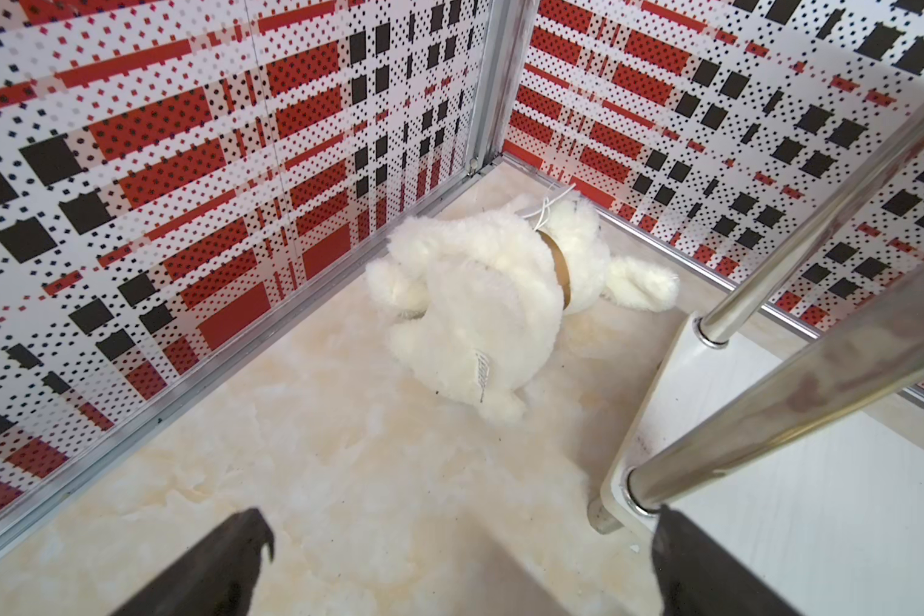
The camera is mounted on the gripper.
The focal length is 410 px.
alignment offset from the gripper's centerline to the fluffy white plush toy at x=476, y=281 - 1.7 cm to the right / 2.7 cm down
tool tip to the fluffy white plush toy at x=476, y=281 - 19.5 cm
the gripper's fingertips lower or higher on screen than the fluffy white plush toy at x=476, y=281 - lower
